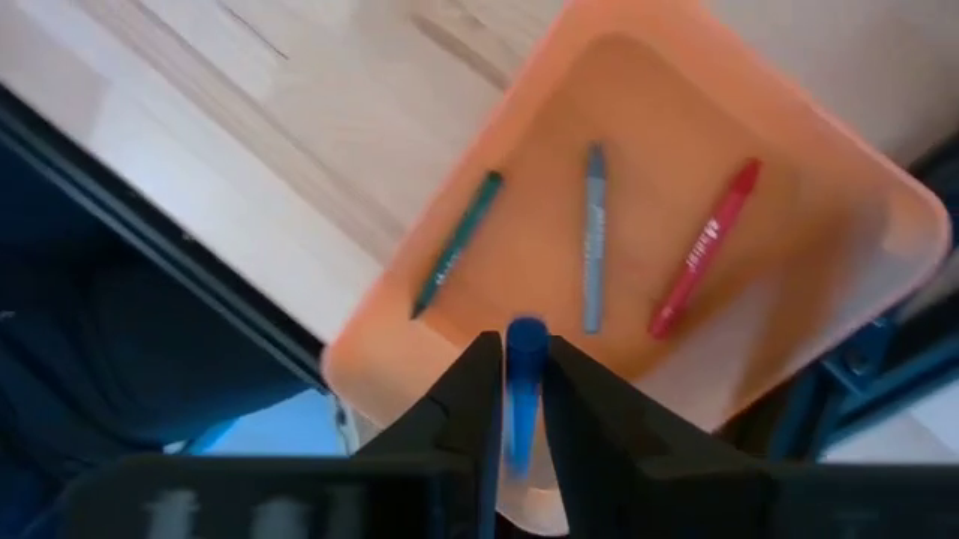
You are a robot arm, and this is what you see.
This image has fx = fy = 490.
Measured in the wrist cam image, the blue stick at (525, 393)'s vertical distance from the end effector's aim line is 5 millimeters down.
